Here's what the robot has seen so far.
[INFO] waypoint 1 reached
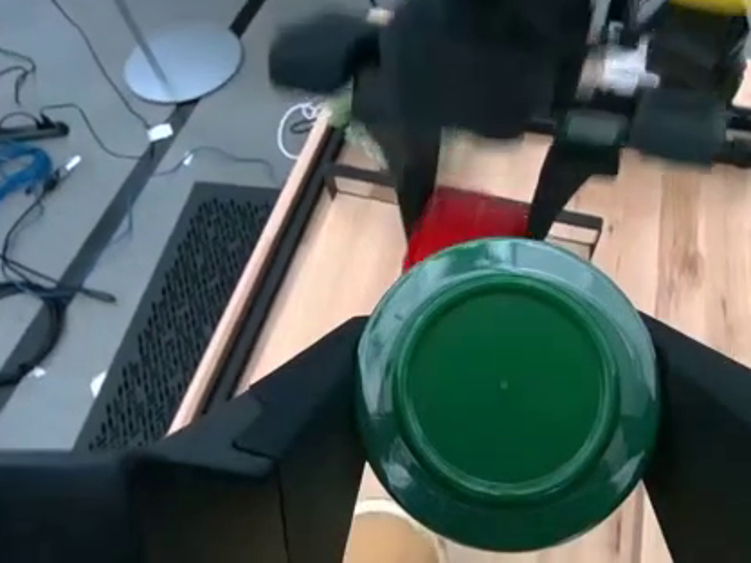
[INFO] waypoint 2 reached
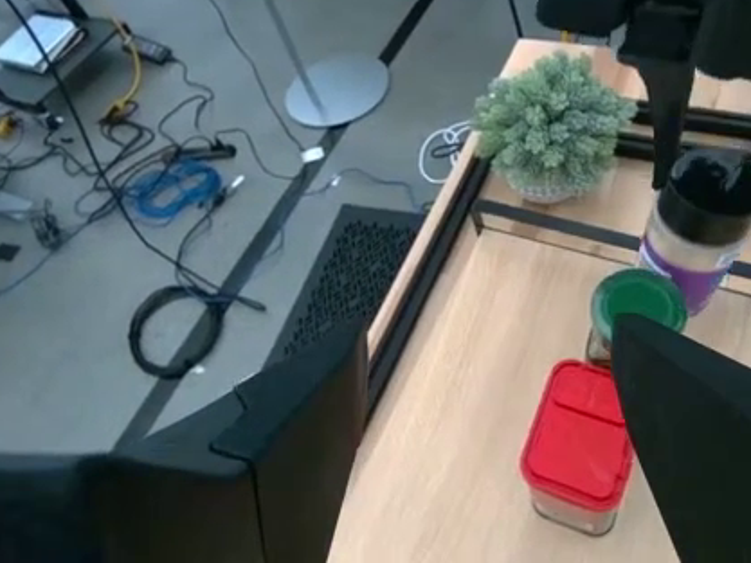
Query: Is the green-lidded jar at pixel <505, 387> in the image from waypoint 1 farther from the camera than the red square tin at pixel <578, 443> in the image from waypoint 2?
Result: no
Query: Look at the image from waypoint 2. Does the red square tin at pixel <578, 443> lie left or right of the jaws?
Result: right
